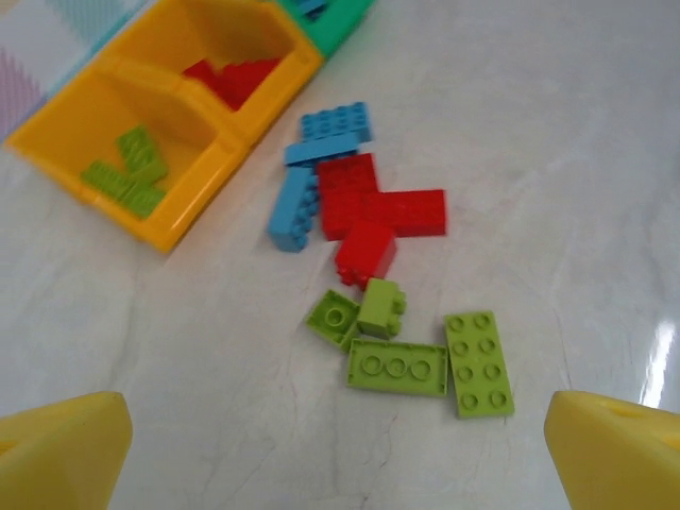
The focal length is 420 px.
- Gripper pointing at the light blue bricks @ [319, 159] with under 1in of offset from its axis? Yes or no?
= Yes
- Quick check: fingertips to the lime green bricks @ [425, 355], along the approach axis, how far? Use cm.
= 14.9
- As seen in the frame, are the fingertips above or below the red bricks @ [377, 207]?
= Below
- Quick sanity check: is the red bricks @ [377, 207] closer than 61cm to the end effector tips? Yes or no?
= Yes
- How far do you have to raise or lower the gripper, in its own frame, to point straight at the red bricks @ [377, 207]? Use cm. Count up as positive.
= -3.5
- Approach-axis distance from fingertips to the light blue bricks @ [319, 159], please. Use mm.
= 282
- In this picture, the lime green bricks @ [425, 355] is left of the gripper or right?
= right
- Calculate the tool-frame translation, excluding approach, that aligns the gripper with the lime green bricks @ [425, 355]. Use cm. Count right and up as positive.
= (6.0, -10.6)
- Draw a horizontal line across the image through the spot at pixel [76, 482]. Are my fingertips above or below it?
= Above
